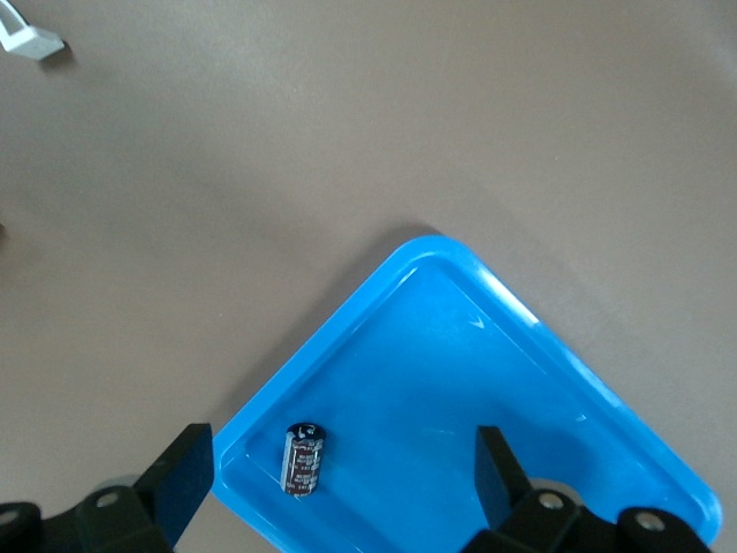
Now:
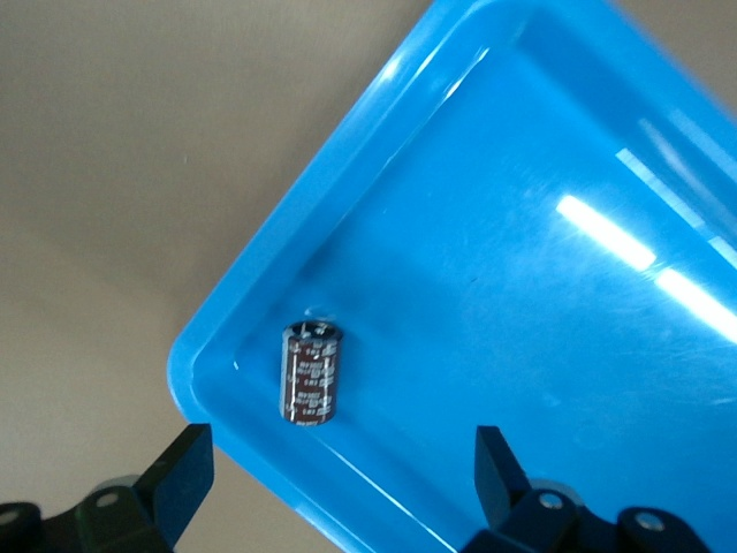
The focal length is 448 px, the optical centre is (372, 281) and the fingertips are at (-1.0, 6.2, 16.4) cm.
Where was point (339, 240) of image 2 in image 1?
[326, 371]
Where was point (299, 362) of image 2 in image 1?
[299, 455]
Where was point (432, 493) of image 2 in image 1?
[385, 543]
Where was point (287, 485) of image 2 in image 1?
[286, 539]
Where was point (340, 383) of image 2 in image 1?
[323, 467]
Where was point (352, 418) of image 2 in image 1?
[331, 491]
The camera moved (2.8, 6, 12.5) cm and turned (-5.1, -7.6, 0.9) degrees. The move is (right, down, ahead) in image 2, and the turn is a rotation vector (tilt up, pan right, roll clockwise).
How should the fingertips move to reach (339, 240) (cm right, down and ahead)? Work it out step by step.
Same point in image 1: (326, 371)
Lens distortion: small
With the camera's turn undone = (326, 371) rotated by (5.1, 7.6, -0.9) degrees = (387, 330)
Disparity in y = 330 - 240 = 90 px
Pixels from centre = 330 - 281 = 49 px
Depth = (focal length * move down - pixels from centre * move ahead) / disparity = (448 * 6 - 49 * 12.5) / 90 = (2688 - 612.5) / 90 = 2075.5 / 90 = 23.1 cm
Right of the camera = (x - centre x) * depth / focal length = (339 - 372) * 23.1 / 448 = -1.7 cm
Down from the camera = (y - centre y) * depth / focal length = (240 - 281) * 23.1 / 448 = -2.1 cm
Offset = (right, down, depth) - fingertips = (-1.7, -2.1, 23.1) - (-1.0, 6.2, 16.4) = (-0.7, -8.3, 6.7) cm
Between the fingers? no
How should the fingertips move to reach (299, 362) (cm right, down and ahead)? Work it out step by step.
Same point in image 1: (299, 455)
Lens distortion: small
With the camera's turn undone = (299, 455) rotated by (5.1, 7.6, -0.9) degrees = (363, 409)
Disparity in x = 363 - 299 = 64 px
Pixels from centre = 363 - 372 = -9 px
Depth = (focal length * move right - pixels from centre * move ahead) / disparity = (448 * 2.8 - (-9) * 12.5) / 64 = (1254.4 - (-112.5)) / 64 = 1366.9 / 64 = 21.4 cm
Right of the camera = (x - centre x) * depth / focal length = (299 - 372) * 21.4 / 448 = -3.5 cm
Down from the camera = (y - centre y) * depth / focal length = (362 - 281) * 21.4 / 448 = 3.9 cm
Offset = (right, down, depth) - fingertips = (-3.5, 3.9, 21.4) - (-1.0, 6.2, 16.4) = (-2.5, -2.3, 5.0) cm
Between the fingers? no
